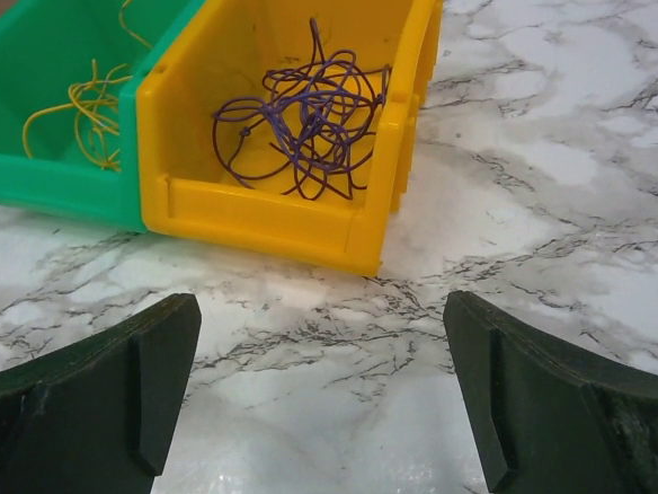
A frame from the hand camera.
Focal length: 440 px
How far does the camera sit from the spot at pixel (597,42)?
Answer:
around 12.1 inches
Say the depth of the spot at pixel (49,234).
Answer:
around 10.5 inches
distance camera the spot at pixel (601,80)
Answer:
around 11.3 inches
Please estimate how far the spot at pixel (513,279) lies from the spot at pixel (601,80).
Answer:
around 6.7 inches
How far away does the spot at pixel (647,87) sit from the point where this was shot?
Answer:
around 10.9 inches
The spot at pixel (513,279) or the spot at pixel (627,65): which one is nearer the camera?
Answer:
the spot at pixel (513,279)
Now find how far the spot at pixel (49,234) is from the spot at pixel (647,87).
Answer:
around 15.2 inches
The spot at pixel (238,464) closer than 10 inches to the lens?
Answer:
yep
